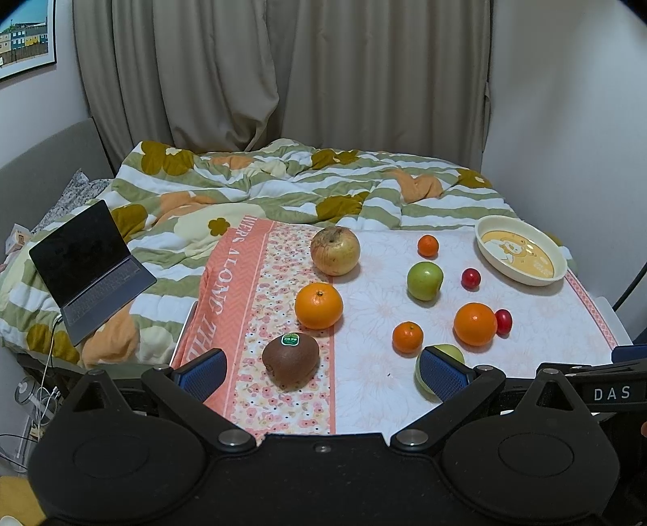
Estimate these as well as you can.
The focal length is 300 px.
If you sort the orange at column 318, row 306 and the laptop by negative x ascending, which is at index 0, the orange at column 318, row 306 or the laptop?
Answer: The orange.
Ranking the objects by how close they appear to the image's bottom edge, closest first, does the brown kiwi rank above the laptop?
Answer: Yes.
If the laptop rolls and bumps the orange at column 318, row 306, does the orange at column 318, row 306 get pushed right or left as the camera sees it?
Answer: Right.
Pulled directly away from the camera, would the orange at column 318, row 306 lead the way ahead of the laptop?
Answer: No.
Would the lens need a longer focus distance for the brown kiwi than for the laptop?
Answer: No.
